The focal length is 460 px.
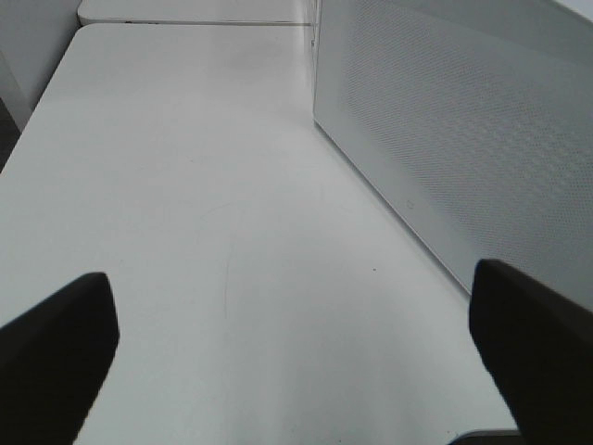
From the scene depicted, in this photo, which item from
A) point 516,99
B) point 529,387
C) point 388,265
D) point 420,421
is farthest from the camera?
point 388,265

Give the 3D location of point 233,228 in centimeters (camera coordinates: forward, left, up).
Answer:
(45.3, 6.1, -2.6)

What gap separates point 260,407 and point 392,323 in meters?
0.129

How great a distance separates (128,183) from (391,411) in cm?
33.9

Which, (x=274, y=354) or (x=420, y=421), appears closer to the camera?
(x=420, y=421)

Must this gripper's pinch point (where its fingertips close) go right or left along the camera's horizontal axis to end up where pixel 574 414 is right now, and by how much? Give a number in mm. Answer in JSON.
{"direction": "right", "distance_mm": 51}

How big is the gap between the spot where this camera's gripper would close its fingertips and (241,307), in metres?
0.288

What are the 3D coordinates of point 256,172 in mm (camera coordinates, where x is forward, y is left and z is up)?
(503, 42, 32)

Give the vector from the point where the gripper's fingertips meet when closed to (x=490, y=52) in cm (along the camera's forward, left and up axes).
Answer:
(17.2, -12.4, 12.7)

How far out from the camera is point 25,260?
0.425 m

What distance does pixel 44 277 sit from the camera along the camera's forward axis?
1.358 feet

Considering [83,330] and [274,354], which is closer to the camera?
[83,330]

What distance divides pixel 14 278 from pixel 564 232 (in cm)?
44.1

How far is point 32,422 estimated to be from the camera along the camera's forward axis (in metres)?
0.085

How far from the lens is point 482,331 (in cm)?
11.7

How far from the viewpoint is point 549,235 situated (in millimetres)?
303

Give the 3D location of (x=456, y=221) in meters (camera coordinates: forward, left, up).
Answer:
(0.384, -0.135, -0.016)

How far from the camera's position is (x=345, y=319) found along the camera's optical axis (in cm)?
39.4

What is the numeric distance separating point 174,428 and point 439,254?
0.266 metres

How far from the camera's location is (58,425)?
3.71 inches

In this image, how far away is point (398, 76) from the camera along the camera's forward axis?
383 mm

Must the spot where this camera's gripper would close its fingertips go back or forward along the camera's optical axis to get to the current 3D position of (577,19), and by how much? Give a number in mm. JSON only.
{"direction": "forward", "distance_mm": 114}

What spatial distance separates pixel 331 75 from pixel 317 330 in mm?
258

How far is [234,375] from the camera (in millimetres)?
361

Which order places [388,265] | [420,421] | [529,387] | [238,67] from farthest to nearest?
[238,67] → [388,265] → [420,421] → [529,387]

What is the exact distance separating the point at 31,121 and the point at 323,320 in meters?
0.422
